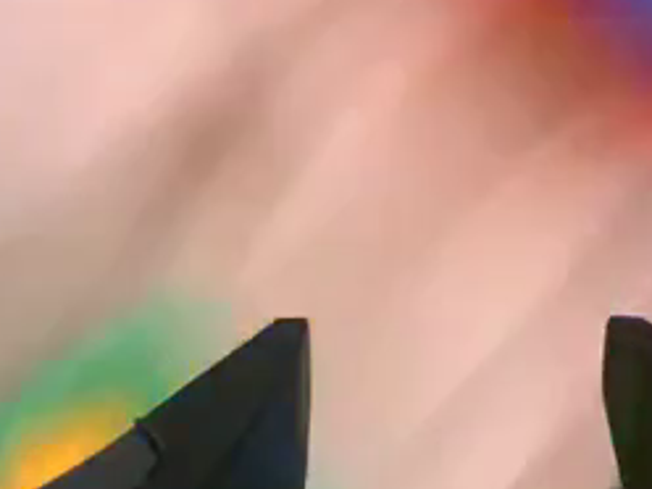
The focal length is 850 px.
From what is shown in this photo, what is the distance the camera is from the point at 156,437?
0.074 m

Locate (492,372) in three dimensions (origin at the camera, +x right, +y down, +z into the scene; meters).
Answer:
(0.065, 0.049, 0.328)

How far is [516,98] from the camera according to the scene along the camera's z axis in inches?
12.25

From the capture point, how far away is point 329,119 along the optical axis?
0.272 meters

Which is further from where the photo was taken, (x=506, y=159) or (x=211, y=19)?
(x=506, y=159)

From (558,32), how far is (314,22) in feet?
0.351

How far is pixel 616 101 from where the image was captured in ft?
1.113

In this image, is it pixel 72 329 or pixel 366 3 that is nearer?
pixel 72 329

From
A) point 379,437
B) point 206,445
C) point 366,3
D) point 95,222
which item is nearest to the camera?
point 206,445

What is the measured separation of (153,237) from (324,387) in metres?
0.080

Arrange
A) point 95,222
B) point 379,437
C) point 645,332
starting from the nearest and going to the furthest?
point 645,332 < point 95,222 < point 379,437

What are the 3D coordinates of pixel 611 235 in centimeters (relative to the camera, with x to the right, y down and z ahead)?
(11.9, -0.4, 35.0)

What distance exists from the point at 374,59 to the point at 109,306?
115 mm

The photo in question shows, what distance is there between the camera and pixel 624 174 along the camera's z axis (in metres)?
0.347

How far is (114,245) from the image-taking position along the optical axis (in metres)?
0.242

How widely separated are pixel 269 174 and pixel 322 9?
5.5 cm

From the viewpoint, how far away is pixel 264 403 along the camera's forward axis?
0.080 meters

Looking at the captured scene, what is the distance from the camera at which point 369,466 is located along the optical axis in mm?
304

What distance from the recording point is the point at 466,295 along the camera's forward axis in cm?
31.5

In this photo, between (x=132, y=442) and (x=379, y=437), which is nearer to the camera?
(x=132, y=442)

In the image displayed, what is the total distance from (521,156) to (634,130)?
0.064 meters

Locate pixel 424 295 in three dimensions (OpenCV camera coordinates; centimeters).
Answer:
(3.6, 1.8, 30.4)
